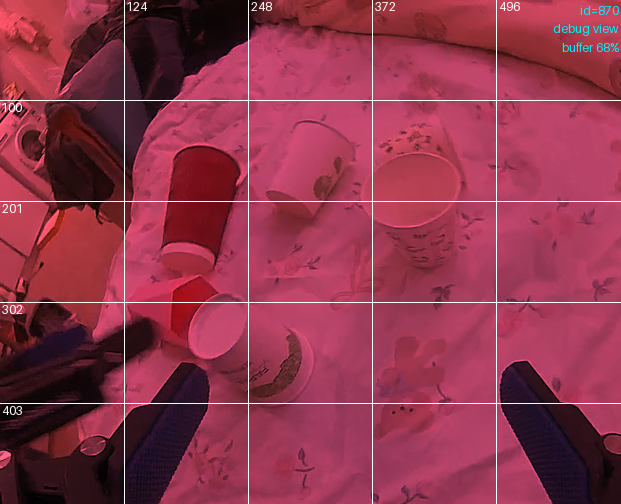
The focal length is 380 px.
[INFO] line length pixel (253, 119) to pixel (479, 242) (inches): 15.7
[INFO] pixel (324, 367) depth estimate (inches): 11.4
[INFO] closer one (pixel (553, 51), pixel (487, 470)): pixel (487, 470)
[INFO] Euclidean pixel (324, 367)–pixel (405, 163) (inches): 6.7
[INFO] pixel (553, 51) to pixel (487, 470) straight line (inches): 15.8
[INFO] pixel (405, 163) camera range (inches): 10.7
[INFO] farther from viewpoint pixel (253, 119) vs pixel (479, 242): pixel (253, 119)
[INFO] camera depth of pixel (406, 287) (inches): 11.6
